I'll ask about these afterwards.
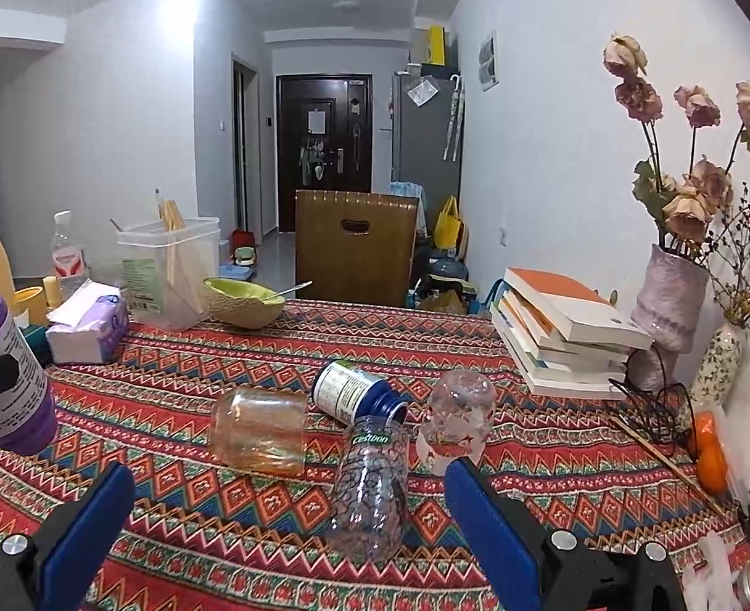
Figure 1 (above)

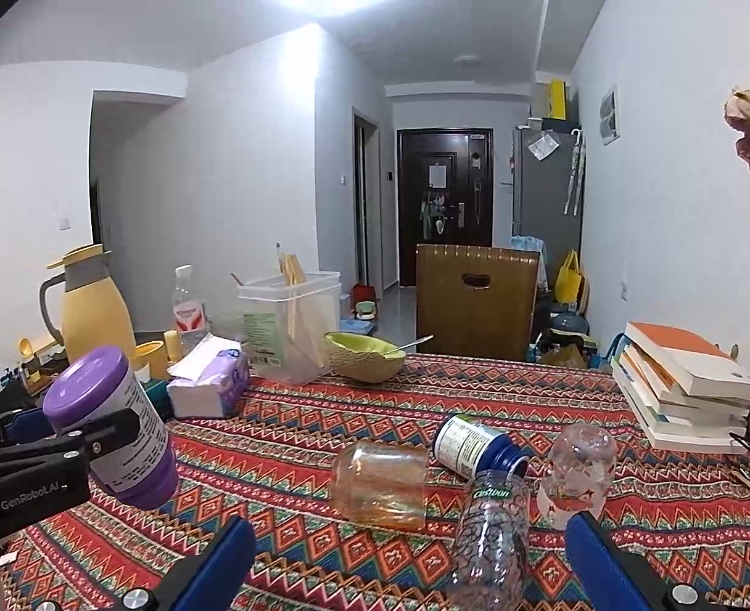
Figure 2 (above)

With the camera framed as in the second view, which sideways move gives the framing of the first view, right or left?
right
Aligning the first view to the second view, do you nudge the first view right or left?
right
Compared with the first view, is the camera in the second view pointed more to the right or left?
left
